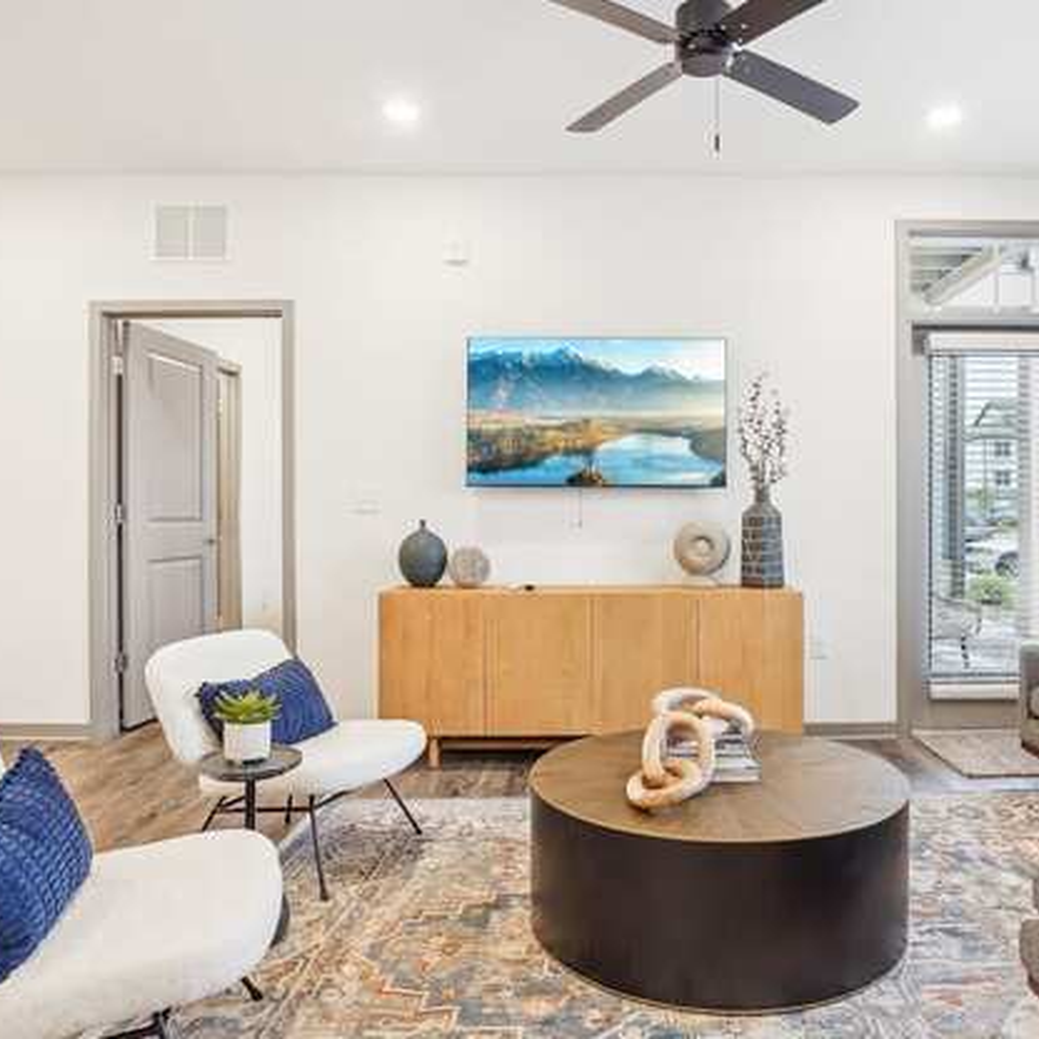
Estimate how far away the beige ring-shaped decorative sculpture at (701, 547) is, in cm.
416.8
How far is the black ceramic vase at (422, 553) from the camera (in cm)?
405.5
